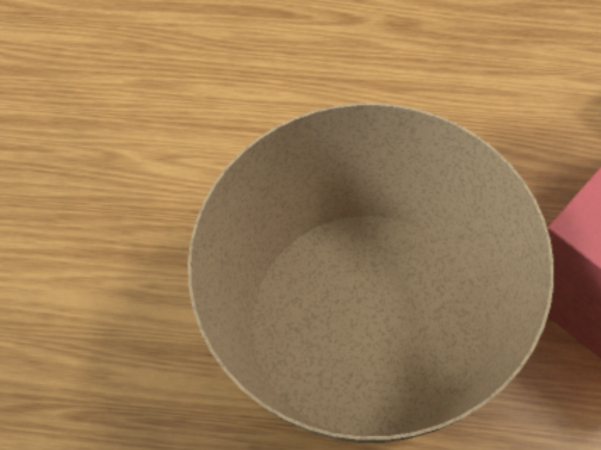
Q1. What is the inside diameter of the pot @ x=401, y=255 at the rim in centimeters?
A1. 18.6

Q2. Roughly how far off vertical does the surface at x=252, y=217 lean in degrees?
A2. 9

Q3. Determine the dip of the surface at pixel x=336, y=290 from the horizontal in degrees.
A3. 0

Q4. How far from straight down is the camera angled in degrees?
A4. 27

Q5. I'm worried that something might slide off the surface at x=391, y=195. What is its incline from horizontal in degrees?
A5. 79

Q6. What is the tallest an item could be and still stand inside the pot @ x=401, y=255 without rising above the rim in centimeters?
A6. 10.8

